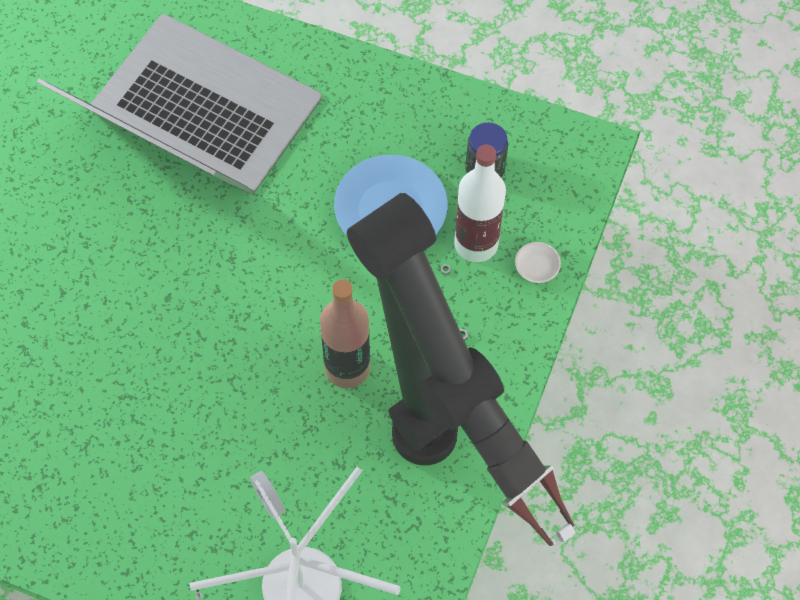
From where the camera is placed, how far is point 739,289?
11.154 feet

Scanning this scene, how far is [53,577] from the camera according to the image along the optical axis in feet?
7.874

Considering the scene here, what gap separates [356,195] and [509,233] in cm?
27.4

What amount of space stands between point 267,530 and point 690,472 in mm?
1131

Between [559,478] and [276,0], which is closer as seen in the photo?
[559,478]

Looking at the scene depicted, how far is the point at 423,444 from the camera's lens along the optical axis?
7.830 ft

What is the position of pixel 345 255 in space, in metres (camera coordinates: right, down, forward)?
(-0.094, -0.076, 2.643)

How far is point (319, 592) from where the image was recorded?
2.378m

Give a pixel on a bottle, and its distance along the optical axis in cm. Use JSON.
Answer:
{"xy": [480, 209], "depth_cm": 247.1}

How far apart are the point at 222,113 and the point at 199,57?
12.9cm

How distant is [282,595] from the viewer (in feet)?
7.795

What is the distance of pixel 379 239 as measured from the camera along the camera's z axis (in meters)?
1.978

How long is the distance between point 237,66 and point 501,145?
0.524 m

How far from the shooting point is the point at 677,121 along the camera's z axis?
11.760 ft

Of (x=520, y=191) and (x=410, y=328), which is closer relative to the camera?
(x=410, y=328)

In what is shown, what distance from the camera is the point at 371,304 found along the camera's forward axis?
2604mm

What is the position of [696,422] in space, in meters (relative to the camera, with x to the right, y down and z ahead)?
(0.629, 0.260, 3.265)

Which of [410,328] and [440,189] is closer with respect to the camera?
[410,328]
